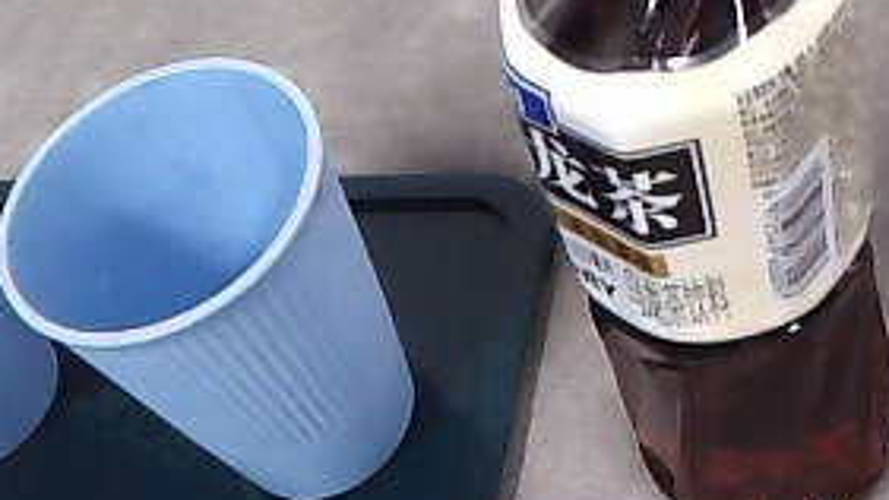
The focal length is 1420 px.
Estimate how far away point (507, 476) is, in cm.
38.8
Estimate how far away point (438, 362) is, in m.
0.410
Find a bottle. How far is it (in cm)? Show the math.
Position in the image: (675, 30)
Edges: (529, 149), (860, 112)
Apparent size = sqrt((860 - 529)^2 + (149 - 112)^2) = 333 px
Physical size ≈ 5.7 cm
Depth = focal length * physical size / apparent size = 1420 * 5.7 / 333 = 24.3 cm
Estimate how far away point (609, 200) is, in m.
0.250
